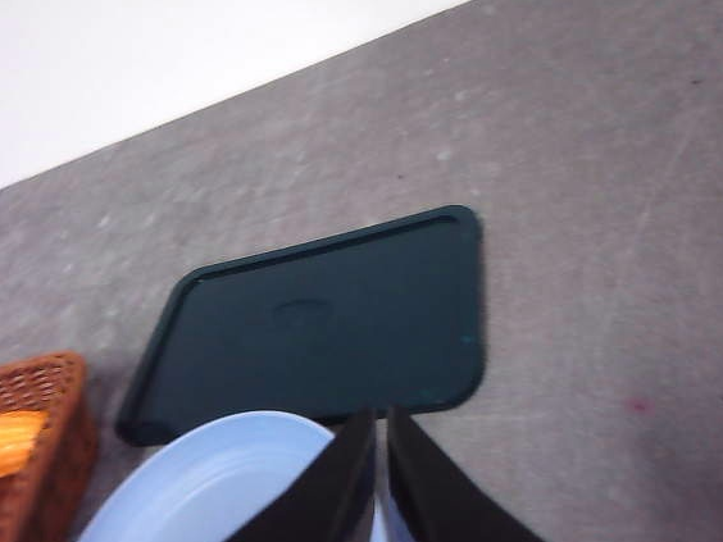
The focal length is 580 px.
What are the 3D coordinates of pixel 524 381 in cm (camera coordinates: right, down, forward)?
(8.8, 6.0, 31.0)

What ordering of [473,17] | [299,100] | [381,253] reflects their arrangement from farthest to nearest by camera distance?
[299,100] > [473,17] > [381,253]

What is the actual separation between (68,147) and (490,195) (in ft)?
2.303

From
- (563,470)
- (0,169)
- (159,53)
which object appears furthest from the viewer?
(0,169)

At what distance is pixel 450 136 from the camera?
0.498 metres

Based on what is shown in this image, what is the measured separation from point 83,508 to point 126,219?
0.356m

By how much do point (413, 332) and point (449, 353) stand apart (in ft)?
0.101

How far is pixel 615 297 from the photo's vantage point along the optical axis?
320 mm

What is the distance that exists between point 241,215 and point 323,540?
503mm

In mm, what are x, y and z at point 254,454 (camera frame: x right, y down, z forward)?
(-64, 109, 346)

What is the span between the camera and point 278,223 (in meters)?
0.517

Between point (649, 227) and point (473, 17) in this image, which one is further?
point (473, 17)

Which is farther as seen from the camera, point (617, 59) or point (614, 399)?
point (617, 59)

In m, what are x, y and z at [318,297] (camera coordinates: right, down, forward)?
(-0.031, 0.020, 0.421)

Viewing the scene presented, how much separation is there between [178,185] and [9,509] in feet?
1.347

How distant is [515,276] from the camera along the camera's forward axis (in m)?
0.361

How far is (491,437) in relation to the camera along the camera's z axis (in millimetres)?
296

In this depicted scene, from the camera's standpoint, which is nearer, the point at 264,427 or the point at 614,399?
the point at 614,399

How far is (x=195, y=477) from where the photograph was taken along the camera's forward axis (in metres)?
0.353

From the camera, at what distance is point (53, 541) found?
14.23 inches

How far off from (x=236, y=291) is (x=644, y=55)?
1.227ft

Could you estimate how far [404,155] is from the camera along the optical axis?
509mm

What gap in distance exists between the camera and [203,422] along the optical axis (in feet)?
1.279
